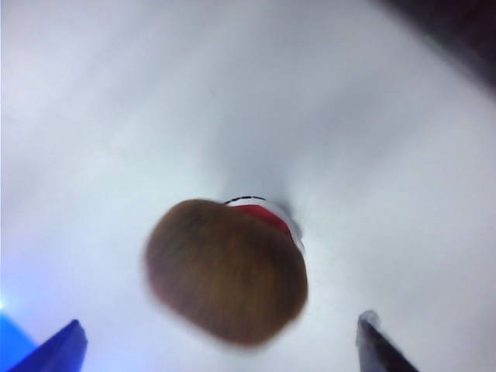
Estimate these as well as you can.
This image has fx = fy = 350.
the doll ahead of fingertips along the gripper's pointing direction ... 9.6 centimeters
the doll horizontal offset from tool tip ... Right 1.5 centimeters
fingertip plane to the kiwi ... 3.3 centimeters
